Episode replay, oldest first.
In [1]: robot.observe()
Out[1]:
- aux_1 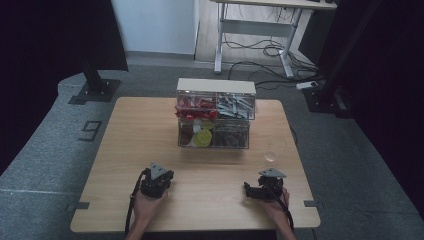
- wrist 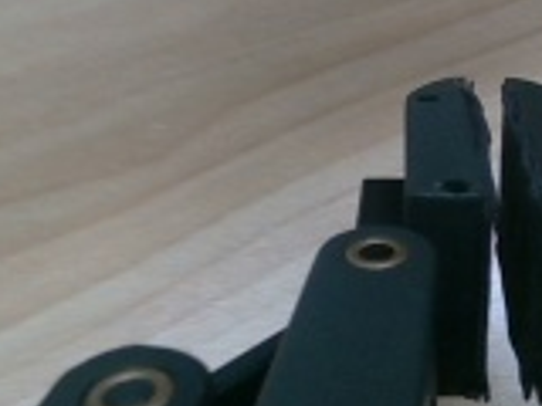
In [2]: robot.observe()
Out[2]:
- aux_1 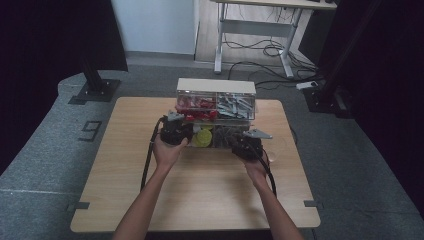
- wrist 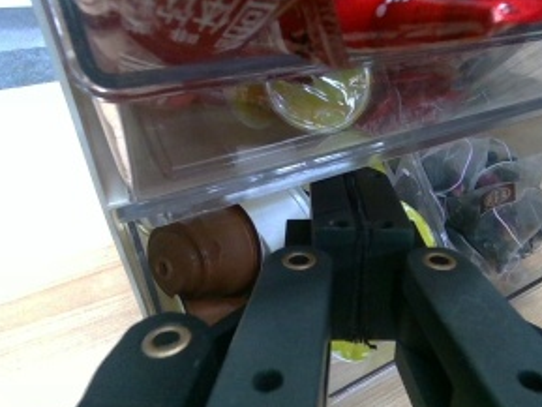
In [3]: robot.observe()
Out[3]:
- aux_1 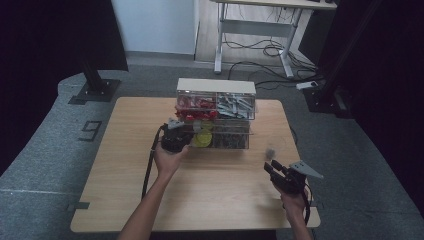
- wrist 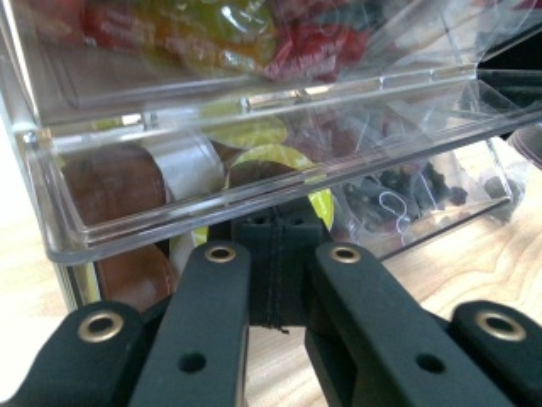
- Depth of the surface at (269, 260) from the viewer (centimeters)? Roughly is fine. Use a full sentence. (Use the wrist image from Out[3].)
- The camera is separated from the surface at (269, 260) by 9 centimeters.
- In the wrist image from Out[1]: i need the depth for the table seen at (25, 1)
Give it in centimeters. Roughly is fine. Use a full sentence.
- The distance between the camera and the table seen at (25, 1) comes out to 18 centimeters.
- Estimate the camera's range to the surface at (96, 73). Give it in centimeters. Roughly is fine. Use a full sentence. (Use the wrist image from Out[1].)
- The distance between the lens and the surface at (96, 73) is 17 centimeters.
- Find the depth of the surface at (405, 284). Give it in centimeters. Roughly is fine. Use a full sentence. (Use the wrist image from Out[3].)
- The distance between the camera and the surface at (405, 284) comes out to 28 centimeters.
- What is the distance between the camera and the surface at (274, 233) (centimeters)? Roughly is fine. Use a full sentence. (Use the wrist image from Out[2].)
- The surface at (274, 233) appears at a camera distance of 19 centimeters.
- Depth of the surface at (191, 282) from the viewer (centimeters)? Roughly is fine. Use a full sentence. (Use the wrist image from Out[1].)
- The camera is separated from the surface at (191, 282) by 14 centimeters.
